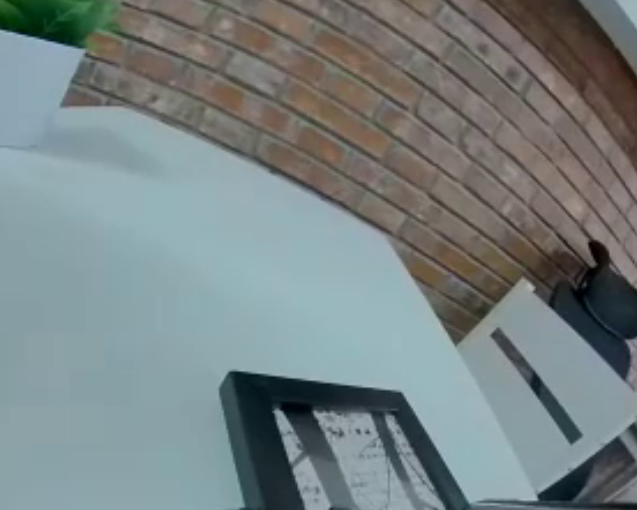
How far back from the lens is the surface at (465, 215)? I need it in cm. Roughly is fine.
Roughly 80cm

How far is it from the surface at (483, 153) over to the surface at (38, 93)? I need it in cm. Roughly is fine.
Roughly 78cm

quick q: the surface at (439, 289) under 40cm from the cam?
No

Under 20cm from the camera, the surface at (38, 93)?
No

distance from camera to the surface at (381, 462)? I need it in cm. Roughly is fine.
Roughly 13cm

Give me the depth of the surface at (421, 160). I need it in cm. Roughly is fine.
Roughly 75cm

Tell me how far into the scene the surface at (294, 317) sits, measured from the camera. I need it in cm. Roughly is fine.
Roughly 25cm

